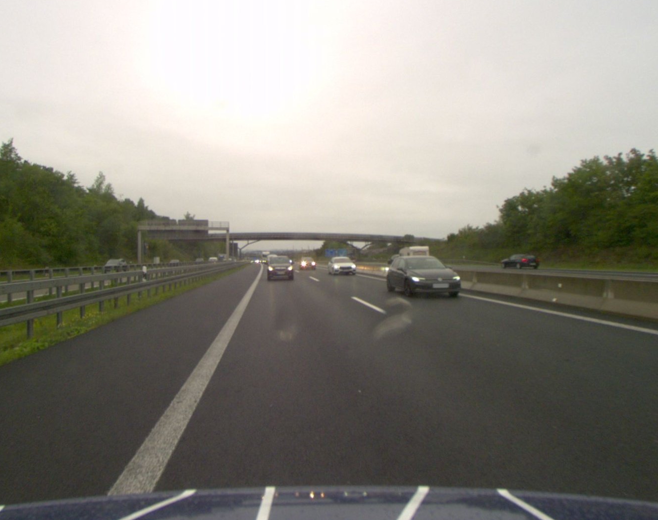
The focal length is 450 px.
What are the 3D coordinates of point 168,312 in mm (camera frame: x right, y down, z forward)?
(-5065, 1638, 13470)

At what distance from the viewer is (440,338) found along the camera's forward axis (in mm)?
9111

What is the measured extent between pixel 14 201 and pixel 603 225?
63.9 metres

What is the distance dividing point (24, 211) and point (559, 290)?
59.3 m

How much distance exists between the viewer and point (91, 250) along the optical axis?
63498mm

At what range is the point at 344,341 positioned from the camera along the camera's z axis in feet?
29.0

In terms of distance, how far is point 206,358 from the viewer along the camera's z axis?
738cm

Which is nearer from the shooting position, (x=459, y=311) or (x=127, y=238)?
(x=459, y=311)

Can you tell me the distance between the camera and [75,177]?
6125cm

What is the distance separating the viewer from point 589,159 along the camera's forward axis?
169 feet

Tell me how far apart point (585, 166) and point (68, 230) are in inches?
2343

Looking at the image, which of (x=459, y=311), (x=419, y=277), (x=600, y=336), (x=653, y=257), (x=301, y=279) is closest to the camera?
(x=600, y=336)

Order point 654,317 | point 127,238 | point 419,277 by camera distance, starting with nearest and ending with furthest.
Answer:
point 654,317
point 419,277
point 127,238

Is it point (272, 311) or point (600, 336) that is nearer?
point (600, 336)

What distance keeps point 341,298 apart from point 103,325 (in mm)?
8697

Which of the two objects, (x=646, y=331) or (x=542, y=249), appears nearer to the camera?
(x=646, y=331)

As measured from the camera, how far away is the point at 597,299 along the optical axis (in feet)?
39.1

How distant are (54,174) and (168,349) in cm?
5627

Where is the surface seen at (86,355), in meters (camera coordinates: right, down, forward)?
(-4.38, 1.71, 7.59)

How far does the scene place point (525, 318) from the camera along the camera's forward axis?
38.1 feet

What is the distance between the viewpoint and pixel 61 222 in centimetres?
5109

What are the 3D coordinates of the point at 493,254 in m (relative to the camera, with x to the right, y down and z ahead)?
(22.08, -0.81, 67.01)

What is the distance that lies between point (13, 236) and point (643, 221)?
58766 millimetres
